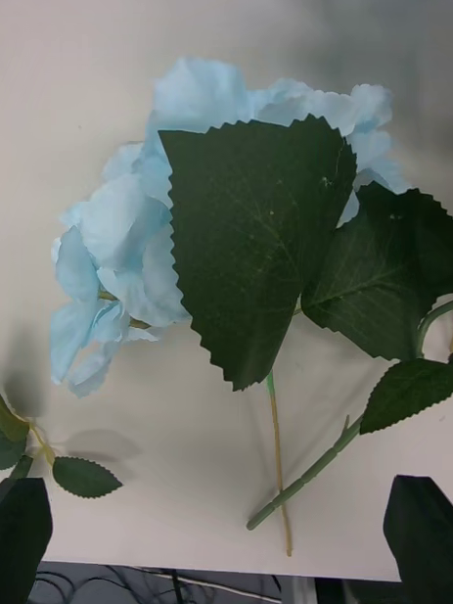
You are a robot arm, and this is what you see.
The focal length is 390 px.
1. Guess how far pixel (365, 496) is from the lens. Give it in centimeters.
Around 27.2 cm
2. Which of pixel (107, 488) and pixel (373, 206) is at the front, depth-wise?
Pixel (373, 206)
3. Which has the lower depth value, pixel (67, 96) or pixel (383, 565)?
Pixel (67, 96)
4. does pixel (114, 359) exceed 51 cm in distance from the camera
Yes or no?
No
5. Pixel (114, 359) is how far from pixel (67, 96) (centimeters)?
Around 14.1 cm
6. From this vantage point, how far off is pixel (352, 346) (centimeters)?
Around 23.0 cm
